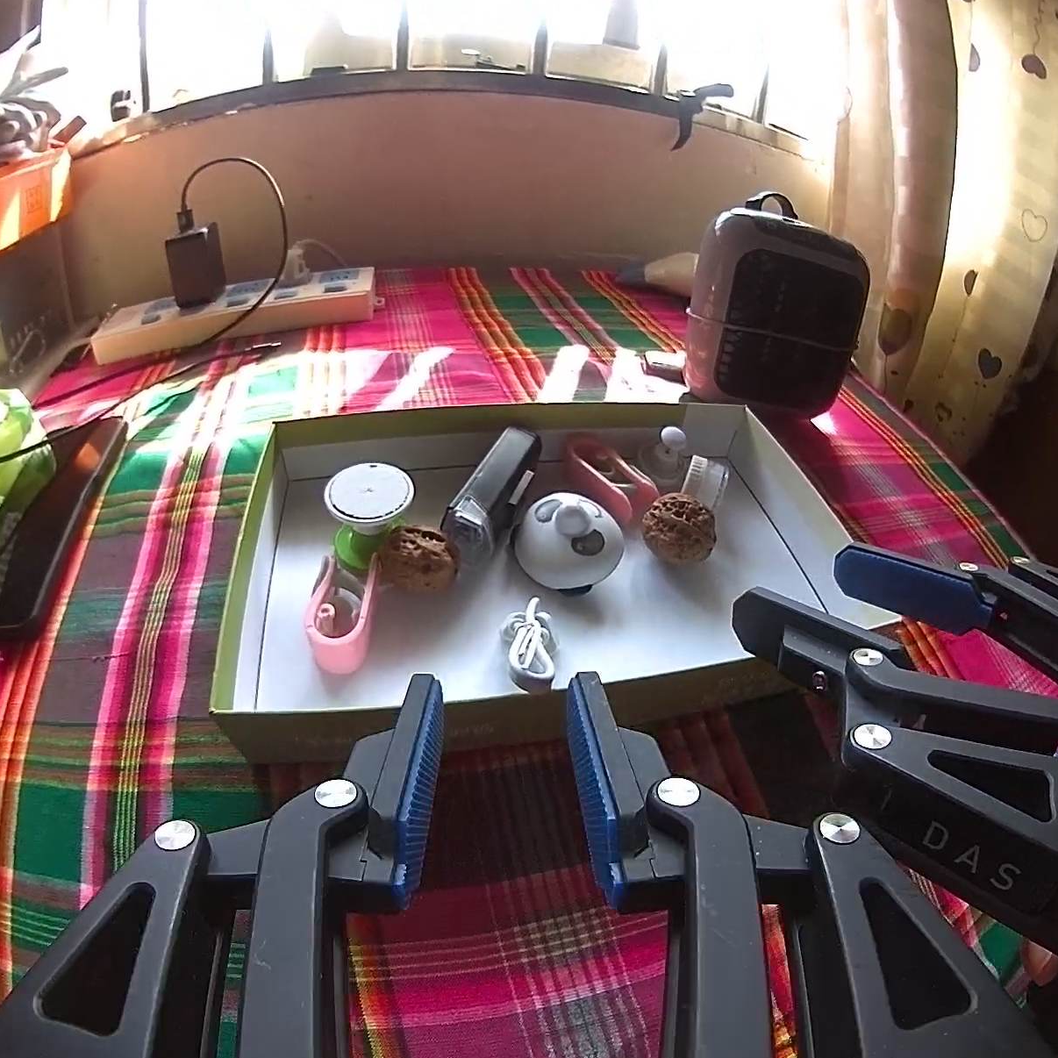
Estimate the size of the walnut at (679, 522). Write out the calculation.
Actual span ≈ 2.9 cm
Opposite edges: (679, 493), (679, 563)
Span in pixels = 563 - 493 = 70 px
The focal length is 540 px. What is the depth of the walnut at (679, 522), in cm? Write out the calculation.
Distance from the camera = focal length * actual span / span in pixels = 540 * 2.9 / 70 = 22.4 cm
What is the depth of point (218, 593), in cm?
19.9
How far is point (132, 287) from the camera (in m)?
0.438
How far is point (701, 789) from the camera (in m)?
0.077
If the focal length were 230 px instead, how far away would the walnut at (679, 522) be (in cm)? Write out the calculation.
Distance from the camera = focal length * actual span / span in pixels = 230 * 2.9 / 70 = 9.5 cm
